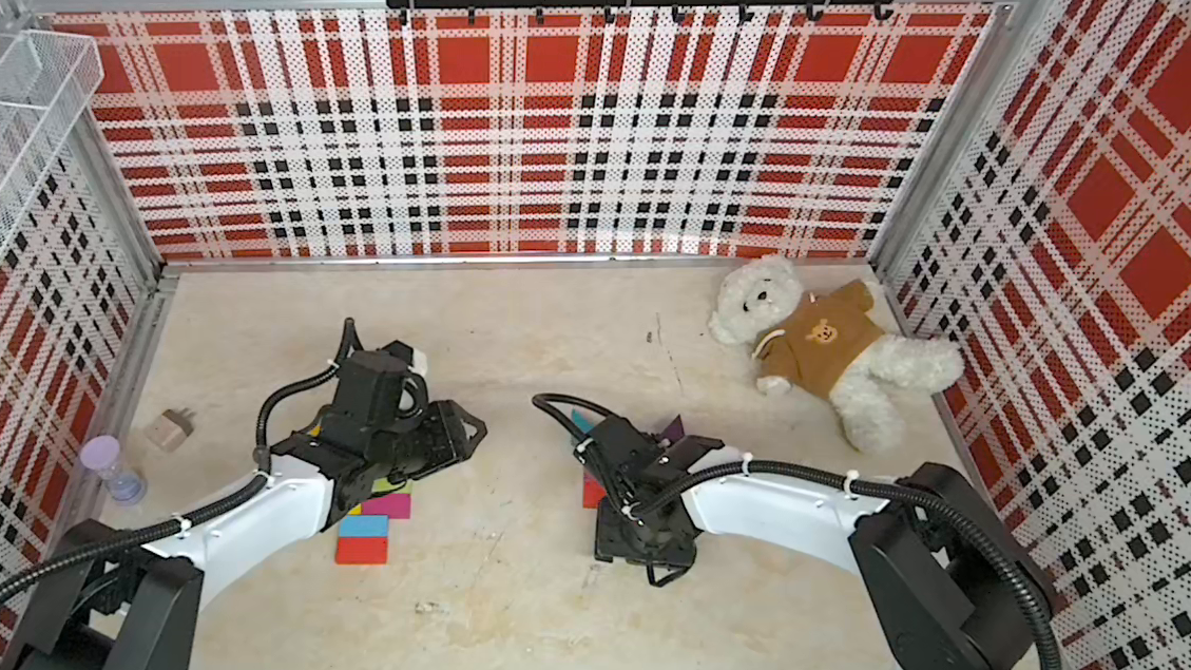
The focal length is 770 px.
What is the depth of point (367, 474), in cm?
69.4
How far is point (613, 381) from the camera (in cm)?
107.8
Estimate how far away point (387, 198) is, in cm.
120.3
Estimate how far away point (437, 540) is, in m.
0.942
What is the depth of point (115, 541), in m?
0.482
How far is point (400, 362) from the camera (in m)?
0.745
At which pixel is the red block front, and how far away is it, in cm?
(347, 551), 91.5 cm
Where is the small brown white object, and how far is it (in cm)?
(170, 429), 101.5 cm
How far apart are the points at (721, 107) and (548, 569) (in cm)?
66.6
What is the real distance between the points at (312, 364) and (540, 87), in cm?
50.1
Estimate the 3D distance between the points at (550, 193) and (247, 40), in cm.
48.4
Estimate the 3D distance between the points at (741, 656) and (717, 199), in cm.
67.9
